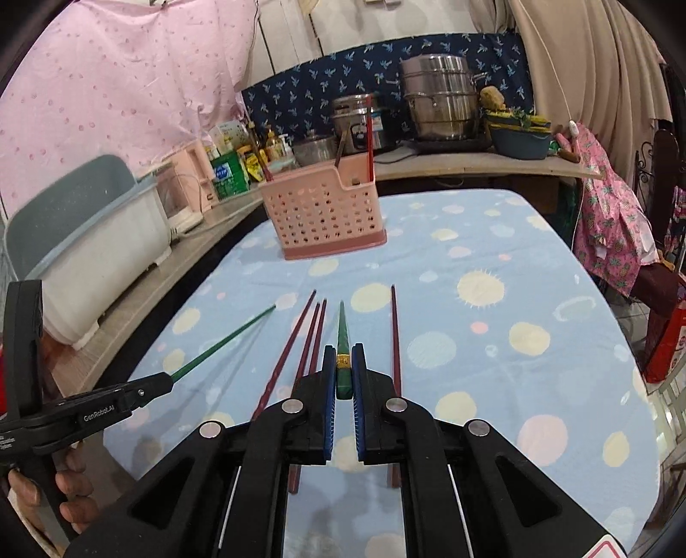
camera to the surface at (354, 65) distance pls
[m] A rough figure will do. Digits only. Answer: 0.90
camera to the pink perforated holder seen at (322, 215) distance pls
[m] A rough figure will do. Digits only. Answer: 0.41
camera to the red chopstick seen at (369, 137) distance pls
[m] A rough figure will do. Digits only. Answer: 0.37
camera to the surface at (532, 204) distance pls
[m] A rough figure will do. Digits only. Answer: 0.70
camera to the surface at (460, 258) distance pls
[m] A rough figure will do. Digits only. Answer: 0.35
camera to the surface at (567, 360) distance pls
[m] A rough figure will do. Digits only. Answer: 0.18
